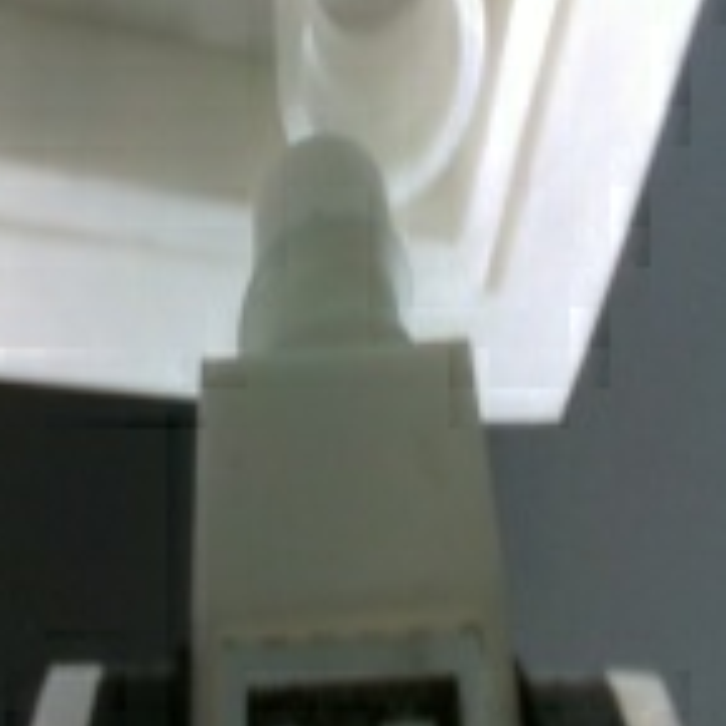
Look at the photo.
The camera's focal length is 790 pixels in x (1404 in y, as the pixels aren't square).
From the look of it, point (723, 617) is 252 millimetres from the camera.
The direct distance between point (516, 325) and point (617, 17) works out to 37 millimetres.
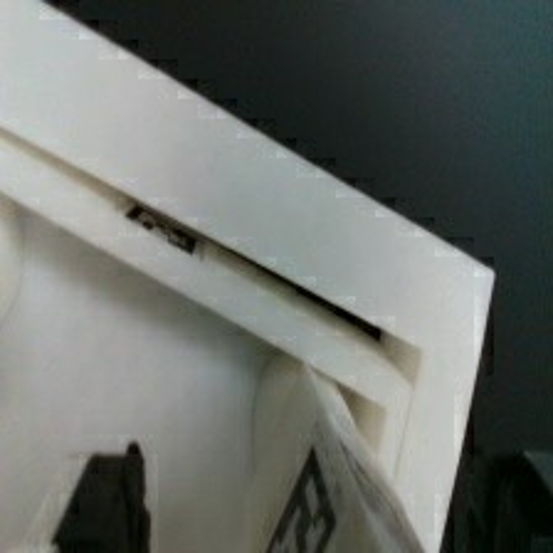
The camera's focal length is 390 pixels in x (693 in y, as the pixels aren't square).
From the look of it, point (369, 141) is 141 millimetres from the camera.
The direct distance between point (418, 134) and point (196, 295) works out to 88 millimetres.
